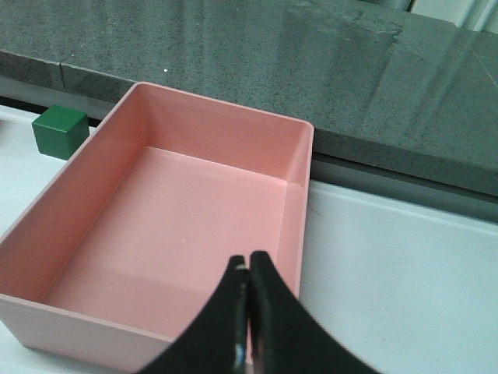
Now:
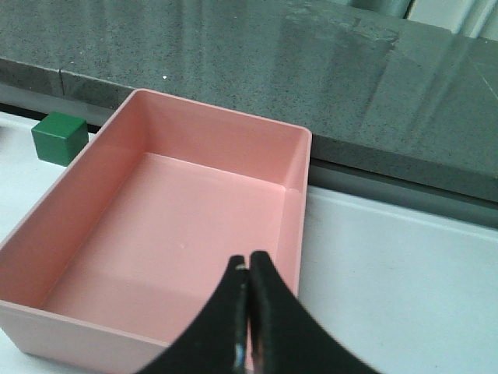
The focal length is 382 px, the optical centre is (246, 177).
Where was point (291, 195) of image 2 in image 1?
[293, 189]
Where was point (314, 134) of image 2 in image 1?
[316, 128]
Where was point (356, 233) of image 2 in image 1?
[358, 228]
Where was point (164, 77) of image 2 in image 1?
[165, 70]
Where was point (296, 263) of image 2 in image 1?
[298, 258]
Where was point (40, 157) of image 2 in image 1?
[40, 151]
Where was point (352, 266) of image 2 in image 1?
[354, 260]
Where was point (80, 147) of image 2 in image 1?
[80, 141]
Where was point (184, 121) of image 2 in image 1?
[185, 114]
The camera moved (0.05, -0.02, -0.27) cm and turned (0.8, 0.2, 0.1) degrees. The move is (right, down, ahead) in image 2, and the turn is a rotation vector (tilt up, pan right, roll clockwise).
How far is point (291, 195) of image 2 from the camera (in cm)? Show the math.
Match in image 1: (293, 189)
Lens distortion: small
Without the rotation = (293, 189) rotated by (-0.8, -0.2, -0.1) degrees = (292, 194)
Disparity in x = 292 − 291 = 1 px, too small to triangulate
Estimated depth ≈ 49.2 cm
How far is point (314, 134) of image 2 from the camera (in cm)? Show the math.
Match in image 1: (316, 128)
Lens distortion: small
Without the rotation = (316, 128) rotated by (-0.8, -0.2, -0.1) degrees = (314, 133)
Disparity in y = 133 − 134 = -1 px, too small to triangulate
Estimated depth ≈ 51.4 cm
